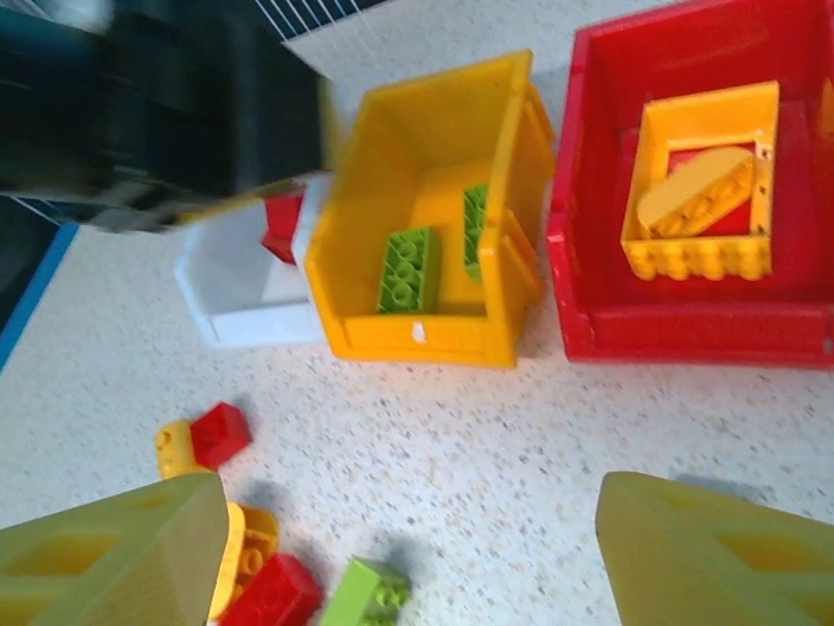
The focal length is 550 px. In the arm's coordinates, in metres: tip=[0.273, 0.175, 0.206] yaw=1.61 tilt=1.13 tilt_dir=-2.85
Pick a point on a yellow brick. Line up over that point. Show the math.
Yellow brick: pixel (692, 188)
Spot straight below the gripper: (623, 601)
Error right in the image ≈ 0.080 m
Error up in the image ≈ 0.172 m
Image right, in the arm's axes = (cos(yaw), sin(yaw)) = (cos(1.61), sin(1.61)) = (-0.039, 0.999)
Image up, in the arm's axes = (-sin(yaw), cos(yaw)) = (-0.999, -0.039)
Move = error right × image right + error up × image up = 0.080 × (-0.039, 0.999) + 0.172 × (-0.999, -0.039) = (-0.175, 0.073) m
Target = tip + move = (0.273, 0.175) + (-0.175, 0.073) = (0.098, 0.248) m
Distance to move = √((-0.175)² + 0.073²) = 0.190 m
Lined up before moving (within 0.02 m)? 0.190 ≥ 0.02, so no
